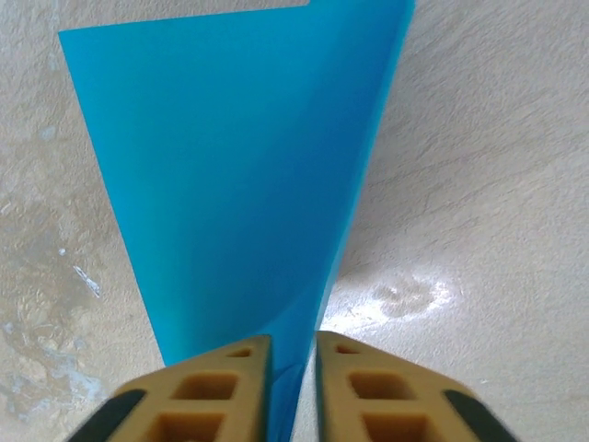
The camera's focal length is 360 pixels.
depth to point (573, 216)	9.9 cm
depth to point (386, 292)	11.1 cm
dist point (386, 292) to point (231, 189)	5.6 cm
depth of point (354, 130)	9.5 cm
